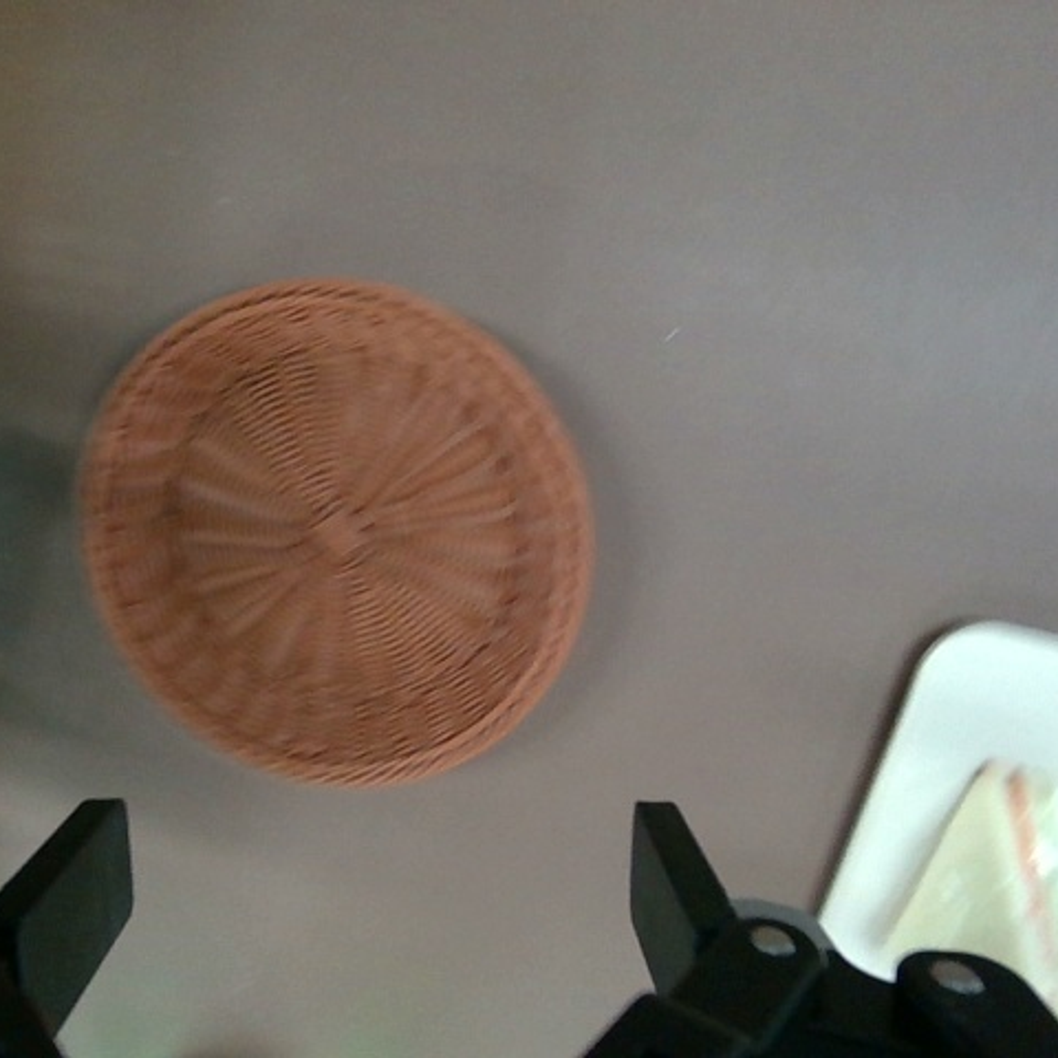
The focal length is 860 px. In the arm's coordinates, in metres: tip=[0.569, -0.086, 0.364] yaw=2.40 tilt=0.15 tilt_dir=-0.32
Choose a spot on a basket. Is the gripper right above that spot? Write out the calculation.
Basket: pixel (340, 519)
Where the gripper would land: (508, 497)
Gap right in the image ~ -0.100 m
Gap up in the image ~ -0.015 m
Image right, in the arm's axes = (cos(yaw), sin(yaw)) = (cos(2.40), sin(2.40)) = (-0.737, 0.675)
Image up, in the arm's axes = (-sin(yaw), cos(yaw)) = (-0.675, -0.737)
Move = gap right * image right + gap up * image up = -0.100 * (-0.737, 0.675) + (-0.015) * (-0.675, -0.737) = (0.084, -0.056) m
New position = tip + move = (0.569, -0.086) + (0.084, -0.056) = (0.653, -0.142) m
Length of the move = sqrt(0.084**2 + (-0.056)**2) = 0.101 m
Lined up (within 0.02 m)? 0.101 >= 0.02, so no
